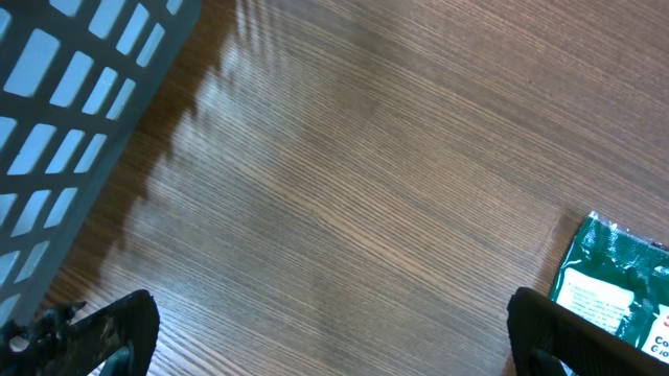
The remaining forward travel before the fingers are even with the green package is 0.127 m.
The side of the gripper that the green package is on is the right.
